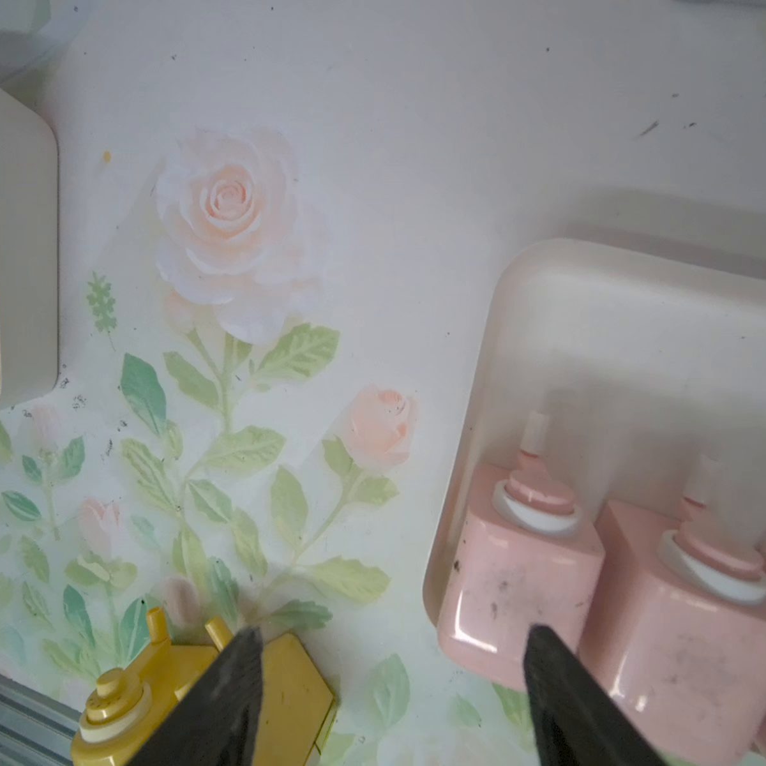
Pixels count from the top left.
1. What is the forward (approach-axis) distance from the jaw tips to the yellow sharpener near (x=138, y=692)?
About 0.089 meters.
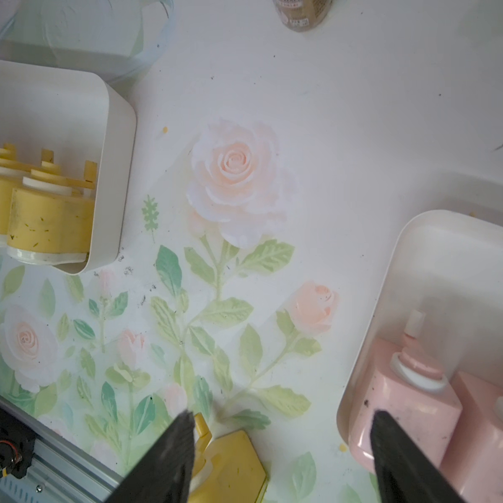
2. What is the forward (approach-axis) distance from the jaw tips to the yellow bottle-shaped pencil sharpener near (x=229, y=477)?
About 0.084 meters.
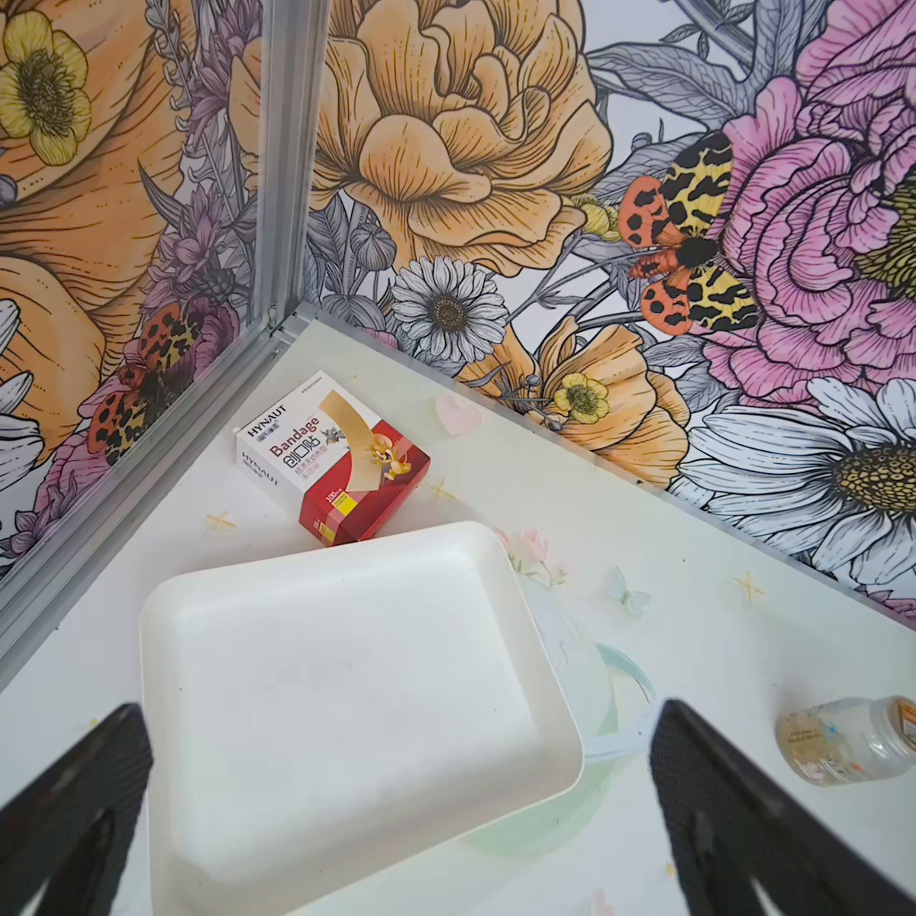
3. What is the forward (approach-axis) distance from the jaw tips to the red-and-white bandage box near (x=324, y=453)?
About 0.315 meters.
